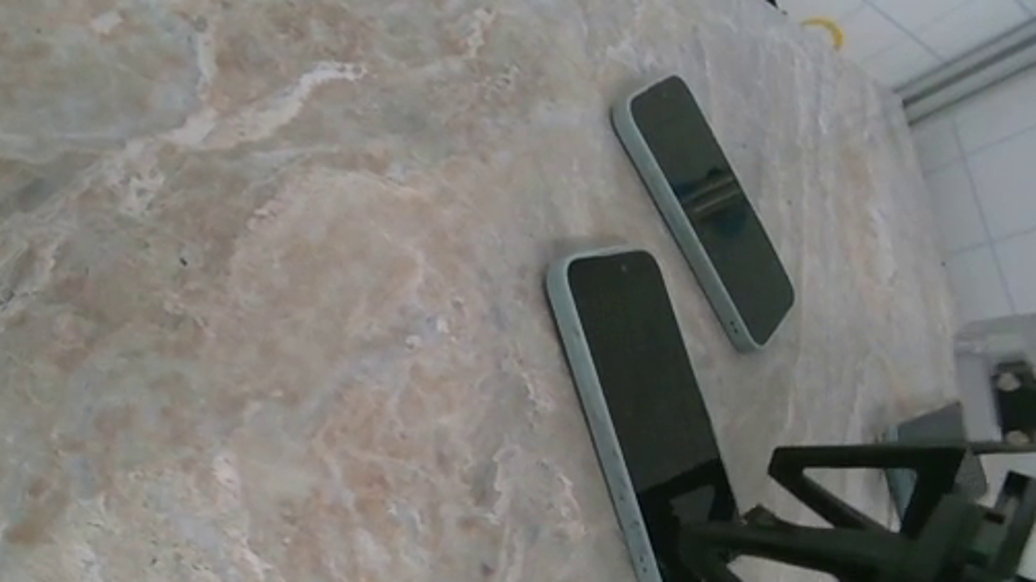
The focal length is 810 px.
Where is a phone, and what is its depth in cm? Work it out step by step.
Position in the image: (667, 137)
Endpoints: (640, 89), (774, 331)
Span in the image = sqrt((774 - 640)^2 + (331 - 89)^2) = 277 px
Real span: about 14.7 cm
Distance from the camera = focal length * real span / span in the image = 810 * 14.7 / 277 = 43.0 cm
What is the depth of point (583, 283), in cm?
33.7
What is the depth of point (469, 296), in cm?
31.0
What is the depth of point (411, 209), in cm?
30.3
